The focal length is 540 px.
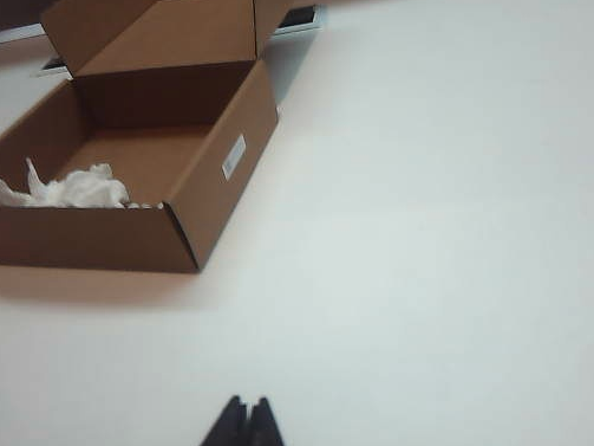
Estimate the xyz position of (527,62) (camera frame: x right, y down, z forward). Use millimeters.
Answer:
(199, -139, 462)

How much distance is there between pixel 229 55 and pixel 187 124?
81 mm

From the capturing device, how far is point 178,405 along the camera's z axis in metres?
0.286

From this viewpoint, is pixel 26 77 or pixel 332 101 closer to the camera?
pixel 332 101

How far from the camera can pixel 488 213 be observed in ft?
1.113

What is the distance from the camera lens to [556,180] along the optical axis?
0.348m

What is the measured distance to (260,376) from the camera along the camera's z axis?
0.287m

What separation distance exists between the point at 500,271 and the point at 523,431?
93 mm

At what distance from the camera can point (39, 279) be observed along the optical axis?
387 mm

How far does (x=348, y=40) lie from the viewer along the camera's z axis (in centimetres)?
57.2

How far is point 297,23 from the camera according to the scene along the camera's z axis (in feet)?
2.108

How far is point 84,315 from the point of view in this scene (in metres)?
0.350

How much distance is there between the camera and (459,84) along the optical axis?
459 millimetres

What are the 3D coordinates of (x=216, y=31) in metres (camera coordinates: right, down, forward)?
(-0.077, -0.183, 0.512)

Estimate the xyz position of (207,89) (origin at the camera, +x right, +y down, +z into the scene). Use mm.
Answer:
(-79, -118, 473)

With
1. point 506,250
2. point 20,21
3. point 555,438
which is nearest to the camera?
point 555,438

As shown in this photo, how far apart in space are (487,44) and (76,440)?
45.9cm

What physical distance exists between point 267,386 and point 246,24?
0.356m

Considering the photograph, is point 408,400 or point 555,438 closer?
point 555,438

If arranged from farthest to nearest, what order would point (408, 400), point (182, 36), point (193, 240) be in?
1. point (182, 36)
2. point (193, 240)
3. point (408, 400)

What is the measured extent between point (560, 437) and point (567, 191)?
0.164 meters

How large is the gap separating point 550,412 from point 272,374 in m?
0.134

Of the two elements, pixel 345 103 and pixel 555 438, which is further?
pixel 345 103
